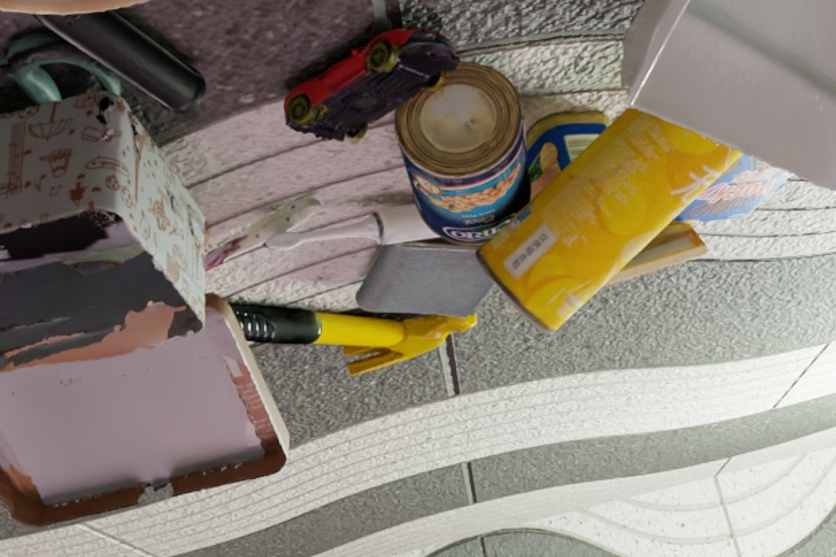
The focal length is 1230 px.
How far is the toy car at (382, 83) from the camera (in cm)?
67.5
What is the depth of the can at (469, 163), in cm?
74.0
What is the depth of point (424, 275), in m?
0.95
